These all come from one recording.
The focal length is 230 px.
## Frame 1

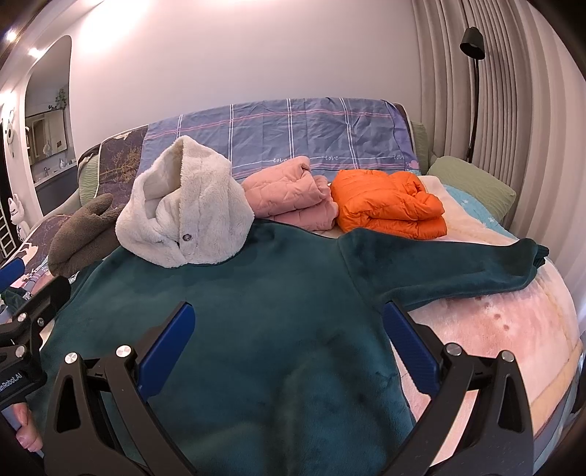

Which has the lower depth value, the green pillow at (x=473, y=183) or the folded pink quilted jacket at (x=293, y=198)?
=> It's the folded pink quilted jacket.
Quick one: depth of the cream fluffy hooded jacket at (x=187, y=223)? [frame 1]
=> The cream fluffy hooded jacket at (x=187, y=223) sits about 0.343 m away.
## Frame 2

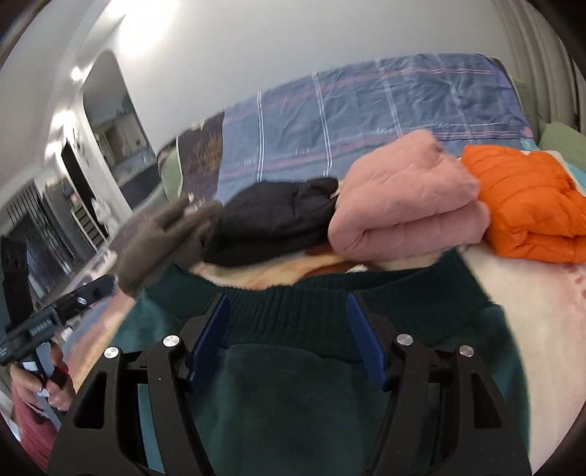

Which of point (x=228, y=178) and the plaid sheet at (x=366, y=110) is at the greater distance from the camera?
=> Point (x=228, y=178) lies farther out.
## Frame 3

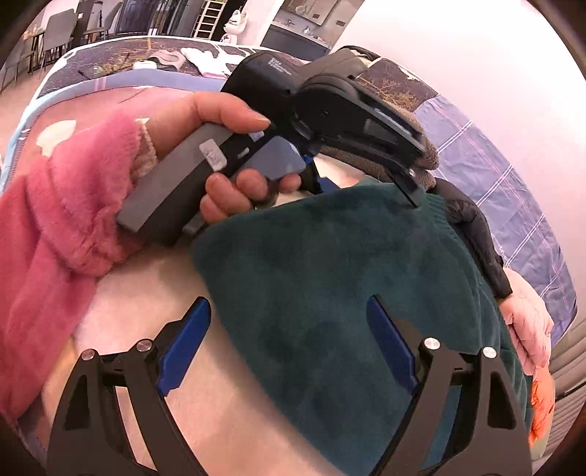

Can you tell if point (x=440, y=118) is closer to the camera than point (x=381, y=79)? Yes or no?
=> Yes
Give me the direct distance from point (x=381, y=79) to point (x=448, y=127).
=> Best guess: 0.480 m.
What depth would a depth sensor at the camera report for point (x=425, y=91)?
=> It's 0.875 m away.
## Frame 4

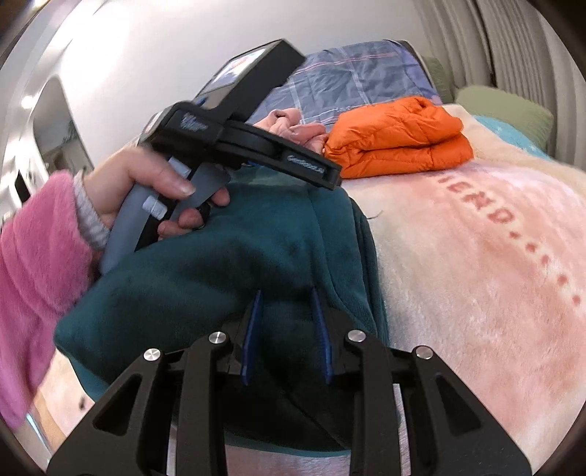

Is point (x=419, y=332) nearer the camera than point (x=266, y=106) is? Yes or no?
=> Yes
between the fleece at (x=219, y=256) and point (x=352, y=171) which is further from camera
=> I think point (x=352, y=171).
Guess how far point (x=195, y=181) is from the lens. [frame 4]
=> I'd say 0.149 m.
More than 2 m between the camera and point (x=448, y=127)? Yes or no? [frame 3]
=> No
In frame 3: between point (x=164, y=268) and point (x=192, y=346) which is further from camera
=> It's point (x=164, y=268).
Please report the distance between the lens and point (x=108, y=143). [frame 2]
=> Around 2.630 m.
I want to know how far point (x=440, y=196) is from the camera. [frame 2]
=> The camera is 0.211 m from point (x=440, y=196).
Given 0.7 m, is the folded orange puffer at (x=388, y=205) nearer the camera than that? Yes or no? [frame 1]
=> Yes
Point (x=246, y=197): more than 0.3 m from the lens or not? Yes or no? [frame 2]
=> Yes
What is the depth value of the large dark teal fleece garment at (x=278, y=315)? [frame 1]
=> Around 0.258 m.
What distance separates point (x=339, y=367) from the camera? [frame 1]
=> Looks like 0.181 m.
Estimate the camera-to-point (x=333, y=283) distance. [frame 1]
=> About 0.280 m.
